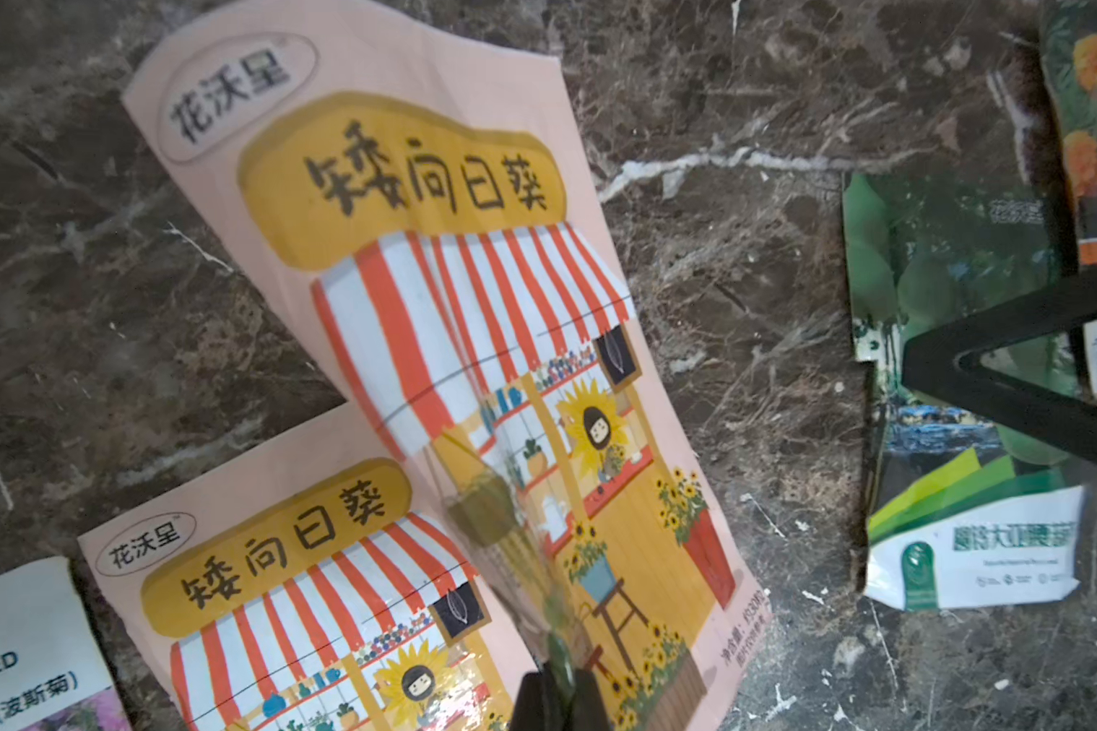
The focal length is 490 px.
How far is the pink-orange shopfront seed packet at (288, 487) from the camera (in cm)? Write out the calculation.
True size ≈ 19.6 cm
Edge pixels: (91, 564), (648, 349)
Apparent size = sqrt((648 - 91)^2 + (564 - 349)^2) = 597 px
Distance from the camera = focal length * true size / apparent size = 490 * 19.6 / 597 = 16.1 cm
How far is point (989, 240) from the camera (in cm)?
21.5
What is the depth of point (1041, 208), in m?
0.224
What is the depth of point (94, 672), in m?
0.151
